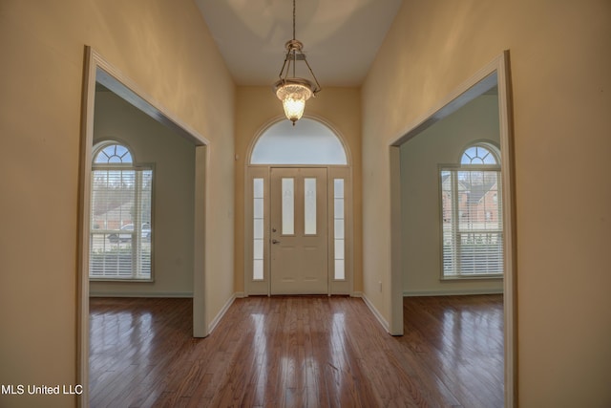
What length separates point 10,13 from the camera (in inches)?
39.6

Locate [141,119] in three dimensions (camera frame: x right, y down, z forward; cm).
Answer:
(-264, -135, 453)

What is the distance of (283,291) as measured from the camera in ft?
14.7

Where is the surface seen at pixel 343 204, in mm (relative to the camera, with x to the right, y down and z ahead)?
(613, 0, 4562)

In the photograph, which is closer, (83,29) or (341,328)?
(83,29)

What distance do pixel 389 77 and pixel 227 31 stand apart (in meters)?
1.90

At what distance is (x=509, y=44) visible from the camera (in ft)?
4.56

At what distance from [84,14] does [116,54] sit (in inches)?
9.8

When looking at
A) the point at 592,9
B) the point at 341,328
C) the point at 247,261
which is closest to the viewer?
the point at 592,9

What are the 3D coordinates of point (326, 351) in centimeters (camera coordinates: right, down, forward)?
(19, 140, 267)

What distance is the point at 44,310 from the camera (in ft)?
3.77

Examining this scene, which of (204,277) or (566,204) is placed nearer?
(566,204)

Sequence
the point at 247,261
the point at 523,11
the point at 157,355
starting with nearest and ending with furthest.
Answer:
1. the point at 523,11
2. the point at 157,355
3. the point at 247,261

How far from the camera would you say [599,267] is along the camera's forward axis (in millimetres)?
1019

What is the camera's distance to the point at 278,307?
395 cm

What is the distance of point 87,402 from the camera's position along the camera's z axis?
4.41 ft

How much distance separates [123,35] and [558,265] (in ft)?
8.21

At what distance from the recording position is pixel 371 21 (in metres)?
3.04

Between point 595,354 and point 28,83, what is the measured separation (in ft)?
7.74

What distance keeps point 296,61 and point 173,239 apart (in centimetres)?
325

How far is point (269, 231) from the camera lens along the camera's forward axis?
4.50 m

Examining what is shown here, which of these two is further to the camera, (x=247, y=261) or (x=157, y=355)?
(x=247, y=261)

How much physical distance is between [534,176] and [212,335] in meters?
3.08
